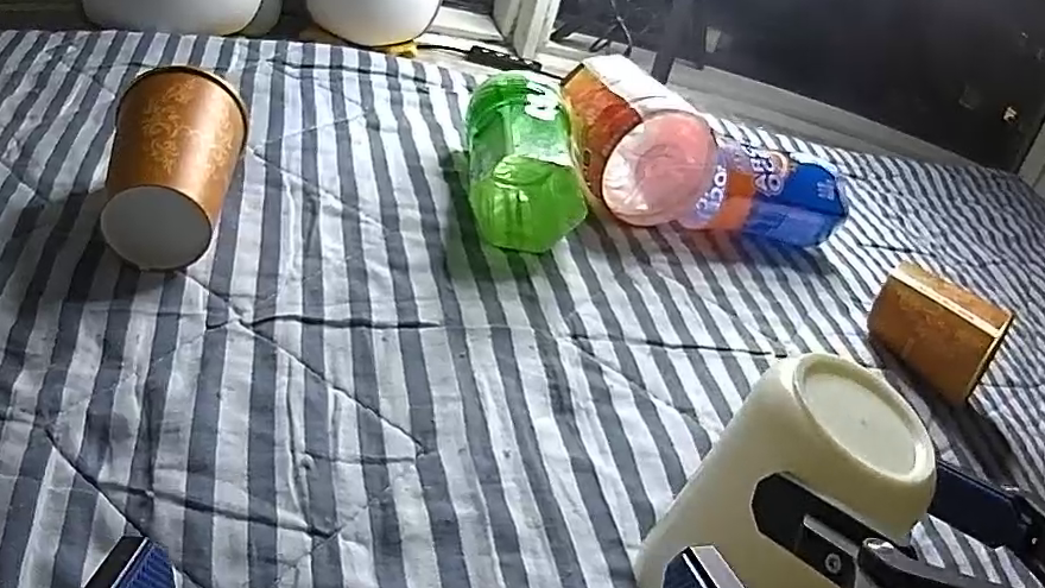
- Tell me the width of the green bottle in the real world. Give it in cm.
- 5.8 centimeters
